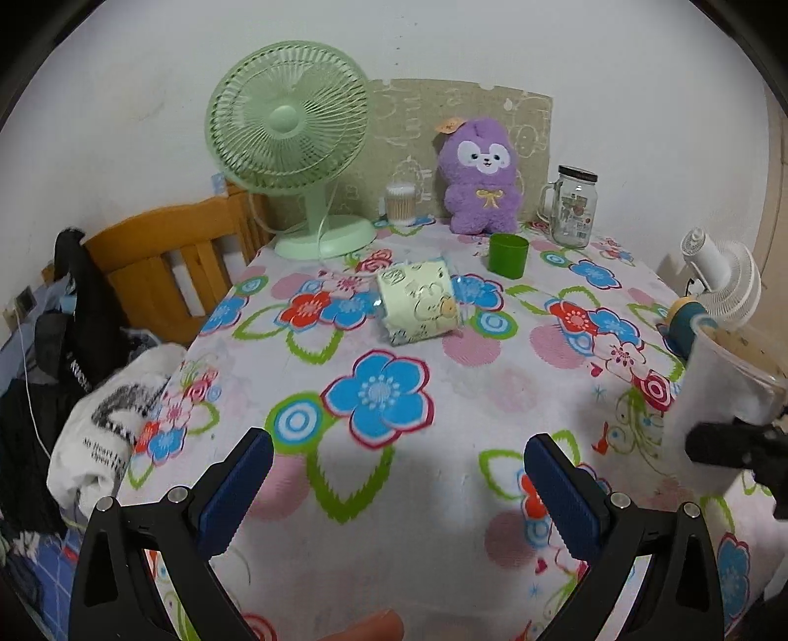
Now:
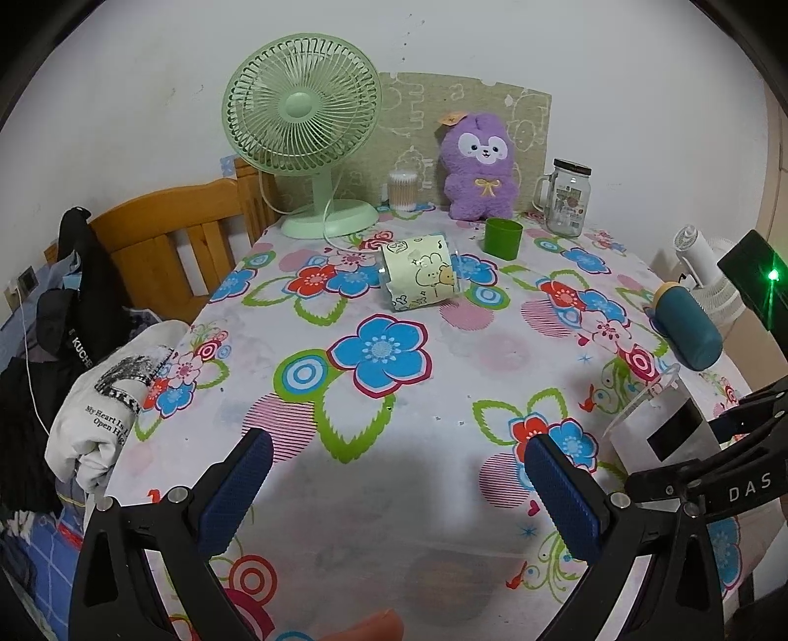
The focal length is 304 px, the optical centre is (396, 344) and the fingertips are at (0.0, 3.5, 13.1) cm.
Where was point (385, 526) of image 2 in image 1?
[385, 589]
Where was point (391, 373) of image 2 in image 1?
[390, 419]
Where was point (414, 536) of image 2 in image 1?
[416, 598]
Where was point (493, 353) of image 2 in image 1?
[501, 392]
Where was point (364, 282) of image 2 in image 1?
[360, 311]
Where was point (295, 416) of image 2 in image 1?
[288, 470]
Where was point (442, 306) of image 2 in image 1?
[444, 339]
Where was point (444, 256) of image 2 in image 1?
[446, 286]
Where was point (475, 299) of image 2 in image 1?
[480, 327]
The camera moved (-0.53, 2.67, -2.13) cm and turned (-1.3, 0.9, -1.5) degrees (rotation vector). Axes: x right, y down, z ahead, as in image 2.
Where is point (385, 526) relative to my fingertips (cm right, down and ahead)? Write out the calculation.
Match in image 1: (385, 589)
Lens distortion: too large to triangulate
Depth ≈ 14.6 cm
Right of the camera ≈ -0.6 cm
Down from the camera ≈ 10.0 cm
Offset = (right, down, depth) − fingertips = (-0.6, 10.0, 14.6) − (0.0, 3.5, 13.1) = (-0.6, 6.5, 1.5) cm
Between the fingers? no
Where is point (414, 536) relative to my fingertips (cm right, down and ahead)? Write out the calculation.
Match in image 1: (416, 598)
Lens distortion: too large to triangulate
Depth ≈ 14.2 cm
Right of the camera ≈ 1.0 cm
Down from the camera ≈ 10.4 cm
Offset = (right, down, depth) − fingertips = (1.0, 10.4, 14.2) − (0.0, 3.5, 13.1) = (1.0, 6.9, 1.1) cm
Between the fingers? no
